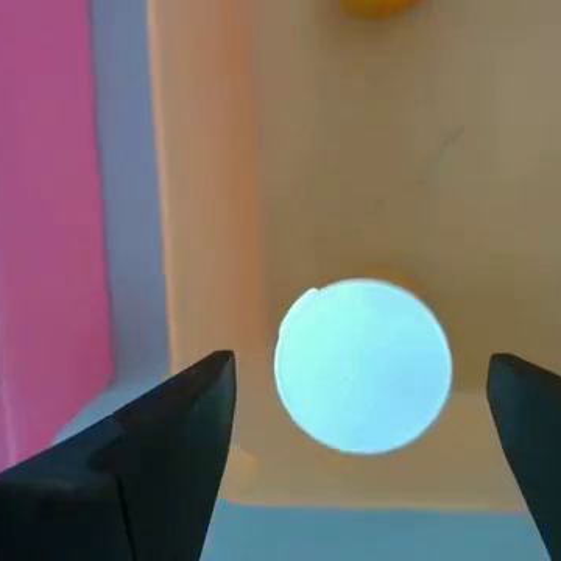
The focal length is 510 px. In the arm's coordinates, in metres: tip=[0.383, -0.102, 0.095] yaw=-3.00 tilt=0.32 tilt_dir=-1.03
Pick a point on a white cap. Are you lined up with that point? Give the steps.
White cap: pixel (362, 359)
Going straight down, the gripper lands at: (369, 351)
Offset right in the picture ≈ -0.002 m
Offset up in the picture ≈ -0.002 m
Picture right, in the arm's axes = (cos(yaw), sin(yaw)) = (cos(-3.00), sin(-3.00)) = (-0.990, -0.141)
Picture up, in the arm's axes = (-sin(yaw), cos(yaw)) = (0.141, -0.990)
Move = offset right × picture right + offset up × picture up = -0.002 × (-0.990, -0.141) + (-0.002) × (0.141, -0.990) = (0.002, 0.002) m
Goal = tip + move = (0.383, -0.102) + (0.002, 0.002) = (0.385, -0.100) m
Length of the move = √(0.002² + 0.002²) = 0.003 m
Lined up (within 0.02 m)? 0.003 < 0.02, so yes
